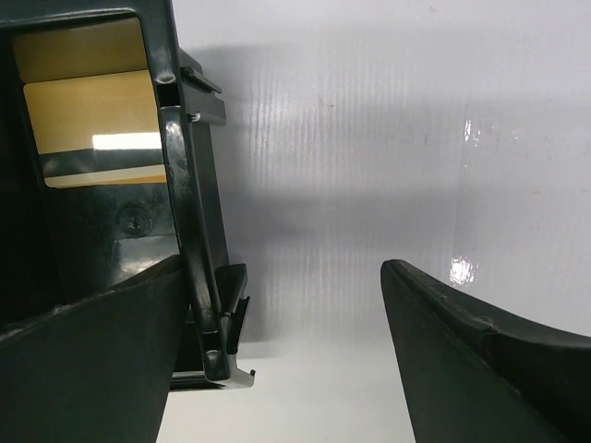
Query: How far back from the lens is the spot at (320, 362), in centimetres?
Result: 22.4 cm
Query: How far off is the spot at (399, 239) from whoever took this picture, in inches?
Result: 8.2 in
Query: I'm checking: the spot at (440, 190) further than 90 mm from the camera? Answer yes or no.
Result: yes
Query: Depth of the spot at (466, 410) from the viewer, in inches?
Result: 3.1 in
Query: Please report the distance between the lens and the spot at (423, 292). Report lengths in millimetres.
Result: 103 mm
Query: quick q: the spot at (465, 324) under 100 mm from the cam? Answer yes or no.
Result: yes
